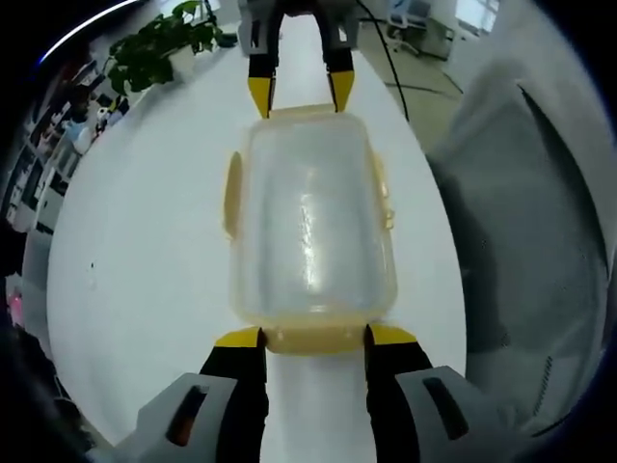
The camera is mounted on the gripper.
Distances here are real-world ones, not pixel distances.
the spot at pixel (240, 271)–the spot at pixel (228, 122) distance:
25.6 cm
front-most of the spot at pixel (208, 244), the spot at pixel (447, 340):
the spot at pixel (447, 340)
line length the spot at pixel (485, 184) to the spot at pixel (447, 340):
18.6 cm
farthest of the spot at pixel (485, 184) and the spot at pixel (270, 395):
the spot at pixel (485, 184)
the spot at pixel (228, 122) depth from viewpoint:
28.9 cm
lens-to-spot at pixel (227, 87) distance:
34.2 cm
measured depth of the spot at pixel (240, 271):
19.3 cm
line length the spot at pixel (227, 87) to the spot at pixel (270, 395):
54.4 cm
